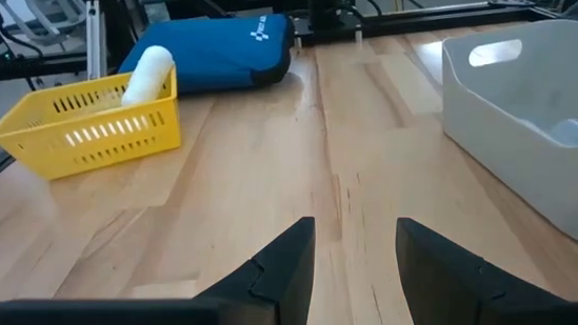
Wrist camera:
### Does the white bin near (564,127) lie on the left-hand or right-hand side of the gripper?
Right, as far as I can tell.

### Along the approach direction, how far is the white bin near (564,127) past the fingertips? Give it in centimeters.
Close to 16.9 cm.

